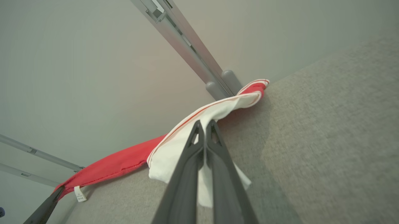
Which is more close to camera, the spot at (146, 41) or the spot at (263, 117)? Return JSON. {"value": "spot at (263, 117)"}
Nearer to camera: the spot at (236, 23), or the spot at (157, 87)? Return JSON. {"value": "spot at (236, 23)"}
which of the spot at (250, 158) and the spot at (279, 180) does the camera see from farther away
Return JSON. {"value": "spot at (250, 158)"}
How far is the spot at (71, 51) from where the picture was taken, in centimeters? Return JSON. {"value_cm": 46.4}
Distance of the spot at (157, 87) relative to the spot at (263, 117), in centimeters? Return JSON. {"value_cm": 45.4}
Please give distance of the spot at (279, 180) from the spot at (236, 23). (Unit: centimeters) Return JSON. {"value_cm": 41.9}
